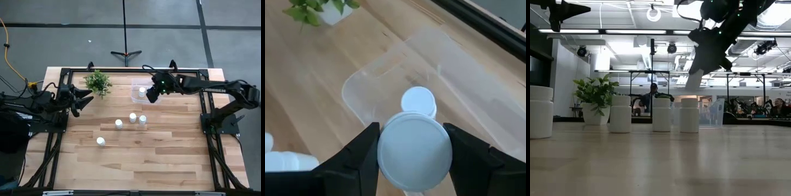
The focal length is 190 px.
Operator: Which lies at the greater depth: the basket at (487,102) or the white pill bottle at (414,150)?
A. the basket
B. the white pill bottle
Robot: A
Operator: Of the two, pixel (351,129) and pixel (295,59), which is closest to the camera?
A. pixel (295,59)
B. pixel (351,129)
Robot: B
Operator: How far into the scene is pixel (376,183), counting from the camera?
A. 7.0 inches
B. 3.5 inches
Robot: B
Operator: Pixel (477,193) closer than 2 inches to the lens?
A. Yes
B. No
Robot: B
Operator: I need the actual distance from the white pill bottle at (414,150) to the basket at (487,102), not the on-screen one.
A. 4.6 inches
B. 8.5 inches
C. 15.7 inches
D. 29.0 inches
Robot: B
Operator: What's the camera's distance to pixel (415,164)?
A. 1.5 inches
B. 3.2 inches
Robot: B
